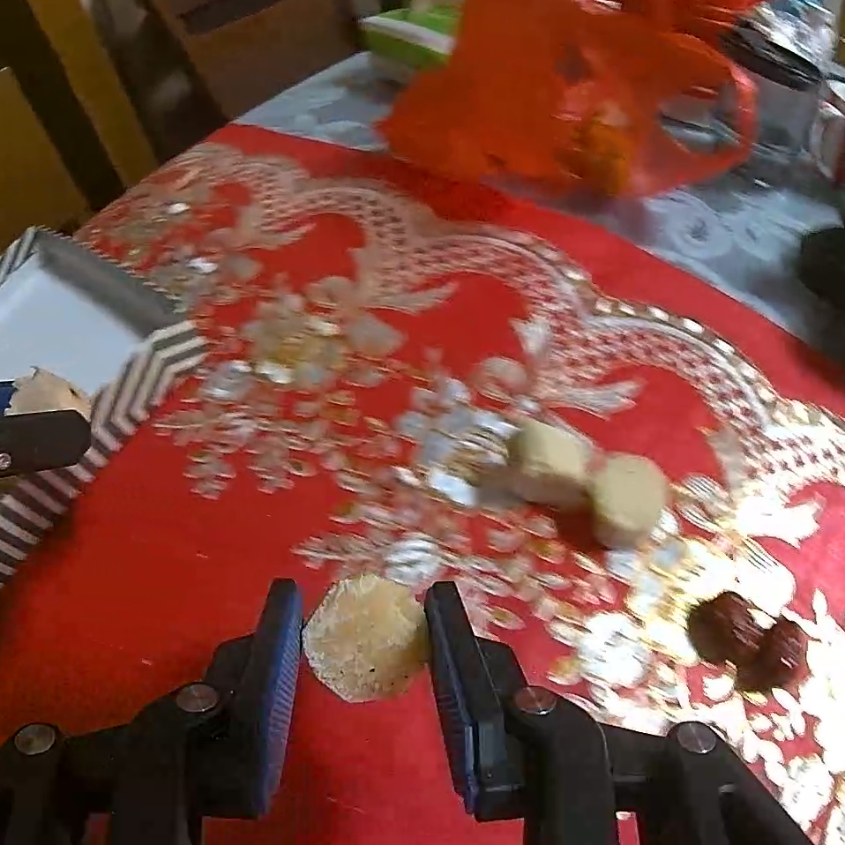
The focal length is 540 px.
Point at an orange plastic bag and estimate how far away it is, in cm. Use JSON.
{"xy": [554, 83], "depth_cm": 19.2}
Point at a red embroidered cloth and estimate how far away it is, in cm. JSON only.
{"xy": [383, 314], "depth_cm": 27.0}
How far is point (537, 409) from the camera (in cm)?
22.7
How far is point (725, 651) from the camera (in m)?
0.157
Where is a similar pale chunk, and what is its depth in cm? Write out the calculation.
Pixel: (368, 637)
Opposite edges: (322, 600), (414, 676)
Apparent span = sqrt((414 - 322)**2 + (676 - 600)**2) = 119 px
Physical span ~ 2.6 cm
Depth = focal length * physical span / apparent span = 540 * 2.6 / 119 = 11.8 cm
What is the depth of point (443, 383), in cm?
24.3
